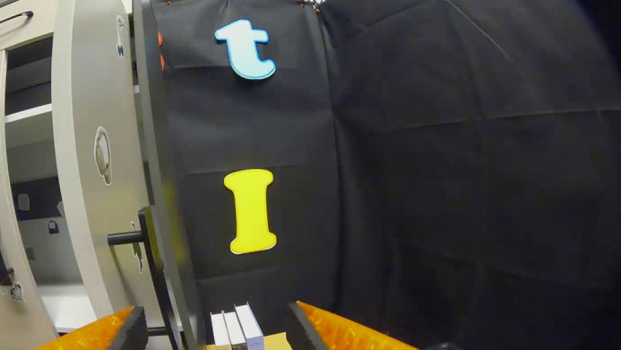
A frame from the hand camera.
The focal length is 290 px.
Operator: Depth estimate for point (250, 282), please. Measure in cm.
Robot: 92.4
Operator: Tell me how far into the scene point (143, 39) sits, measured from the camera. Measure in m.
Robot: 0.348
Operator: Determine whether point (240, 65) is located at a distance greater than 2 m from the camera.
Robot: No
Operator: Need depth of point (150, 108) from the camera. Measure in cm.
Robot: 35.2
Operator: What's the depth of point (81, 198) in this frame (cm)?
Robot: 13.0
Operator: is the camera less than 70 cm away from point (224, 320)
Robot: Yes
